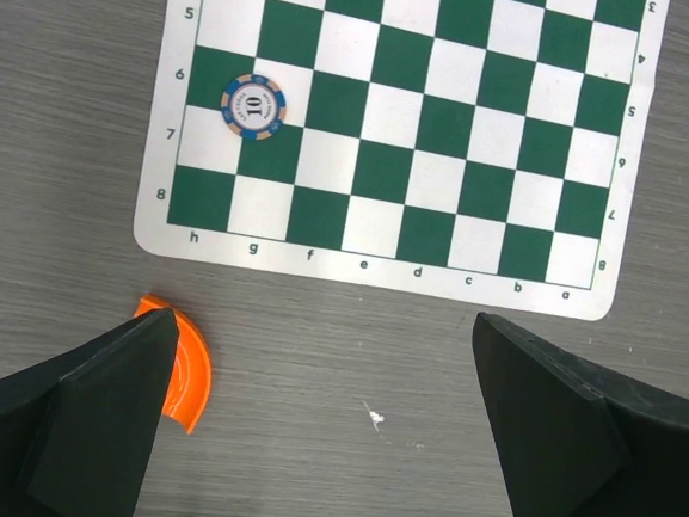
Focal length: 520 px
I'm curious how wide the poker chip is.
4.0 cm

